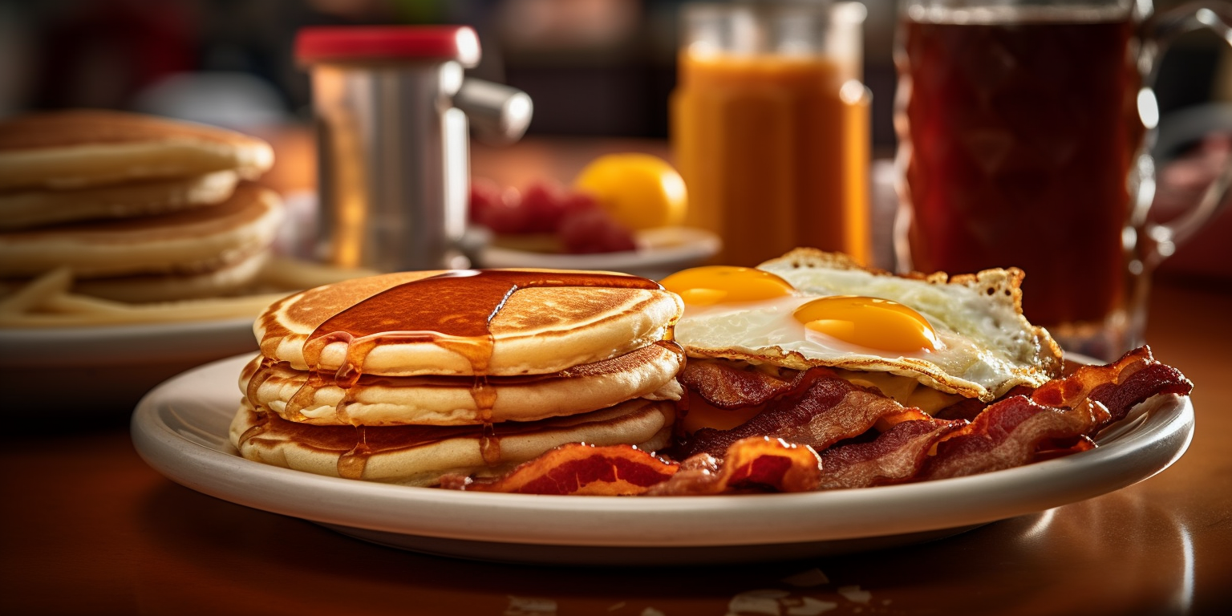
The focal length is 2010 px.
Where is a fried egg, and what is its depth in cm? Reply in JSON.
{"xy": [866, 323], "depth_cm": 56.9}
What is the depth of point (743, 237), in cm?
97.3
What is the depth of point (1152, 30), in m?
0.784
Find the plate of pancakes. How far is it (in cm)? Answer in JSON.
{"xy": [537, 395], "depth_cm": 50.9}
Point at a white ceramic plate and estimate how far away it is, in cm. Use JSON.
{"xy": [634, 526], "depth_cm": 45.6}
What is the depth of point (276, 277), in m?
0.775
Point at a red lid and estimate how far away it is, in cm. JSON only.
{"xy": [387, 43], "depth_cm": 80.9}
